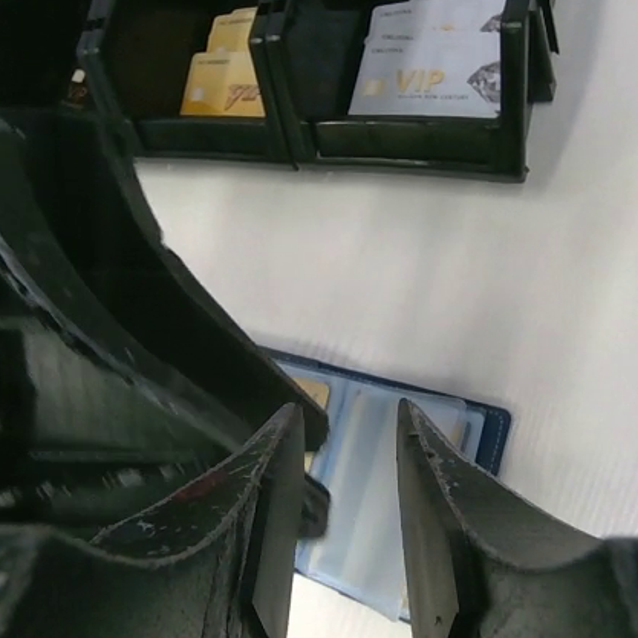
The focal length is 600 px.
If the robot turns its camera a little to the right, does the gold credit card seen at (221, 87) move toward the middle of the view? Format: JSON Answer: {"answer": "no"}
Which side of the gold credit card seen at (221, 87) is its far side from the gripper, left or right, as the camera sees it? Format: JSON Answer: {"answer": "left"}
